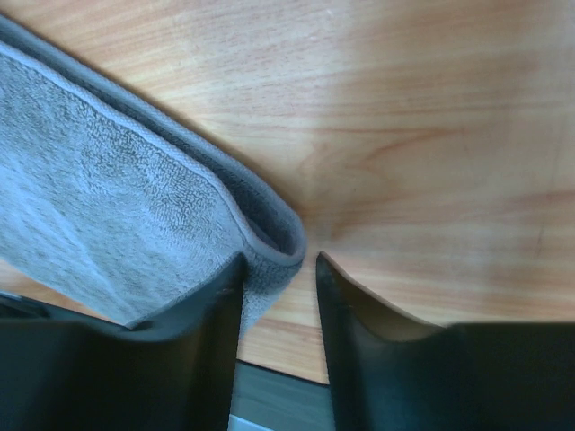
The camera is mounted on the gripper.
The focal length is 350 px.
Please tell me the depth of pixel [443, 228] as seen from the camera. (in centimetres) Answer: I'd estimate 12.3 centimetres.
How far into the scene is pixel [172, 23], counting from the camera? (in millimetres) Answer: Roughly 115 millimetres.
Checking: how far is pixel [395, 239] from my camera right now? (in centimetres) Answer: I'd say 13.5 centimetres.
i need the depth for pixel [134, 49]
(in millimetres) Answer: Somewhere near 128 millimetres.
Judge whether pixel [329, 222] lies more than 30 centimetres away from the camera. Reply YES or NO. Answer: NO
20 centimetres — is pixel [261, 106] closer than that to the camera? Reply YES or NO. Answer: YES
